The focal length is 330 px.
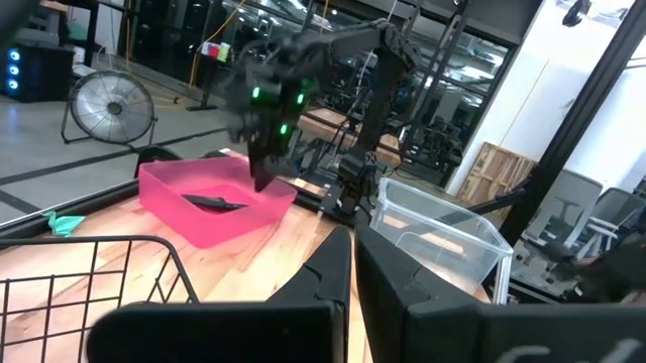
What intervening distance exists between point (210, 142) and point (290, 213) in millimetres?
3044

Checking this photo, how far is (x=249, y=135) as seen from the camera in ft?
1.75

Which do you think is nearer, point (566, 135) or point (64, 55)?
point (566, 135)

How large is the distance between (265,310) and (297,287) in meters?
0.03

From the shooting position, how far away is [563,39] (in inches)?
162.12

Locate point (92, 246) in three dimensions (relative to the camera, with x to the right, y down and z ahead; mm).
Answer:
(-312, 83, 435)

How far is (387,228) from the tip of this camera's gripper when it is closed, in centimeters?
51.1

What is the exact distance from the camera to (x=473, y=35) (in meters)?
4.62

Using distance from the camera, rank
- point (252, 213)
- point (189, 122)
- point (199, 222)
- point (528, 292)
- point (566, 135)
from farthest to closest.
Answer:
point (189, 122)
point (528, 292)
point (566, 135)
point (252, 213)
point (199, 222)

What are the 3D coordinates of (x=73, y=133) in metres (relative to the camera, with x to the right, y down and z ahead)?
(-2.005, -0.408, 2.576)

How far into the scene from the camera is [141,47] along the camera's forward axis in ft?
16.11

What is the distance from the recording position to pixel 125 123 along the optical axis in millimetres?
2568

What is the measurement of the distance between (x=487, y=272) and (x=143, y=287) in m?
0.55

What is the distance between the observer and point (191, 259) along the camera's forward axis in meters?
0.48

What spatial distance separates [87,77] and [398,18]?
3.78m

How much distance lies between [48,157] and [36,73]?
3.835 feet

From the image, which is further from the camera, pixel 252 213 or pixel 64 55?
pixel 64 55

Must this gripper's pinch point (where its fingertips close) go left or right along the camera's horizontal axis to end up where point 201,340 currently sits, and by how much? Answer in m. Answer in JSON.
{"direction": "left", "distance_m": 0.024}

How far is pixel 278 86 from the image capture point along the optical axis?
0.51 metres

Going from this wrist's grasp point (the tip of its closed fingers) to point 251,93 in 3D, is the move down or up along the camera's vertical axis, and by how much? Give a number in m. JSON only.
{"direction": "up", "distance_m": 0.158}

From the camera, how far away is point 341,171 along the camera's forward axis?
0.77 m

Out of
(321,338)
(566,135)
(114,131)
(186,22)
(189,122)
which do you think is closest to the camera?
(321,338)

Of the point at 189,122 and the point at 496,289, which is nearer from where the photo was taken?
the point at 496,289

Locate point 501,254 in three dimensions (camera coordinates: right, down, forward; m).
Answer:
(0.308, 0.122, 0.569)

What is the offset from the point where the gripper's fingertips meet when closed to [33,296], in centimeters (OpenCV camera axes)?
(-31.8, 10.0, 23.3)

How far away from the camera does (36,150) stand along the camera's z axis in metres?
2.18

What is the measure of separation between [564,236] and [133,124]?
364.1cm
